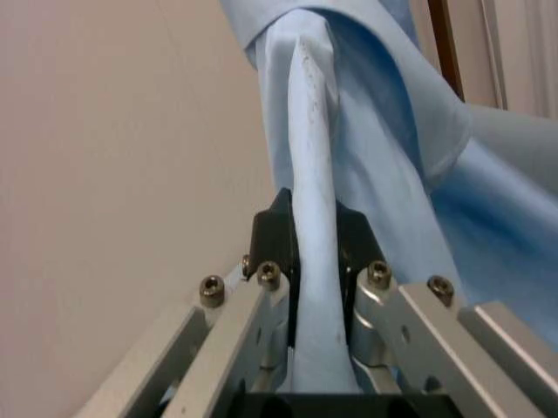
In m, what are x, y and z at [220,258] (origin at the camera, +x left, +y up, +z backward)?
(0.133, -0.086, -0.670)

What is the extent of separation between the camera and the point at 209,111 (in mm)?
647

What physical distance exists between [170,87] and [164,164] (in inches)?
4.89

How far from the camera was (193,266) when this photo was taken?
2.082ft

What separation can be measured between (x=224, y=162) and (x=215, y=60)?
0.576ft

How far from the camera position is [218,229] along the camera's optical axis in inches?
26.23

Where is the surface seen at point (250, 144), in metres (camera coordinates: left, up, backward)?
(0.063, 0.120, -0.696)

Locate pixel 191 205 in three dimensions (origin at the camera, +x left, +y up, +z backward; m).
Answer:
(0.191, 0.007, -0.633)

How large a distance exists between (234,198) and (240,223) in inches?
1.93

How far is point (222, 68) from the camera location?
655 mm

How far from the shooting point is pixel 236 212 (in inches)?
27.04

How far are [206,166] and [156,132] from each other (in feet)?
0.39

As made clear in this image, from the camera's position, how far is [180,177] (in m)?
0.62

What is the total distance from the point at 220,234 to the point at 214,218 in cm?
3.2

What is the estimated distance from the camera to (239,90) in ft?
2.22

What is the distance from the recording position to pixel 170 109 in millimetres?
603

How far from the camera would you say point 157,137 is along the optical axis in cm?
58.7
